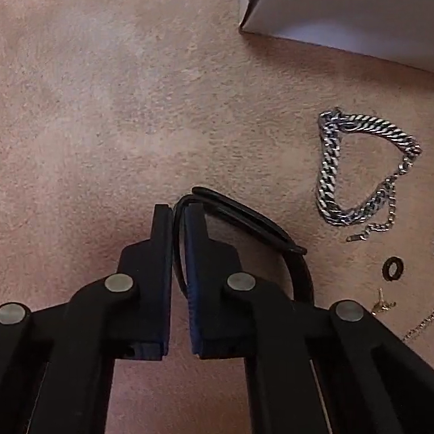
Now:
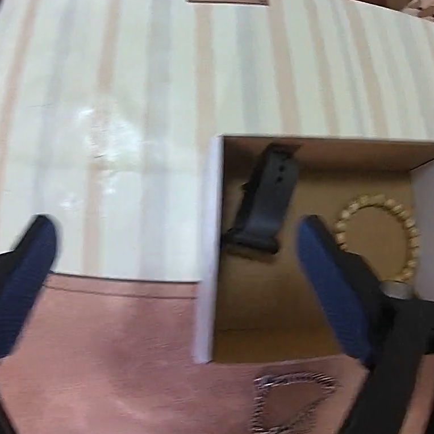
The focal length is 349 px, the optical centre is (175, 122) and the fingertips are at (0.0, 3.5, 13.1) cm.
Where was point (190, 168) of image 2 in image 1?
out of view
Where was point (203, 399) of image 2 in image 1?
[248, 138]
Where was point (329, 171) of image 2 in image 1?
out of view
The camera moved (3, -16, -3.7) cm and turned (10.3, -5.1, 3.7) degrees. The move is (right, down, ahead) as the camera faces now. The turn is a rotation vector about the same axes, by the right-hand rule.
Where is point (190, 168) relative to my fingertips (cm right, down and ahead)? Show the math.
Same point in image 1: out of view, so can't triangulate
Estimated depth ≈ 25.0 cm
Right of the camera = (x - centre x) · depth / focal length = (190 - 175) · 25.0 / 349 = 1.1 cm
Down from the camera = (y - centre y) · depth / focal length = (168 - 122) · 25.0 / 349 = 3.3 cm
From the fingertips = (right, down, depth) - fingertips = (1.1, 3.3, 25.0) - (0.0, 3.5, 13.1) = (1.1, -0.2, 11.9) cm
Would closing now pinch that exact spot? no
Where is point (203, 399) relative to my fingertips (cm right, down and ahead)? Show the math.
Same point in image 1: (248, 138)
Lens distortion: too large to triangulate
Estimated depth ≈ 18.7 cm
Right of the camera ≈ 2.0 cm
Down from the camera ≈ 19.3 cm
From the fingertips = (right, down, depth) - fingertips = (2.0, 19.3, 18.7) - (0.0, 3.5, 13.1) = (2.0, 15.8, 5.6) cm
Would closing now pinch that exact spot? no
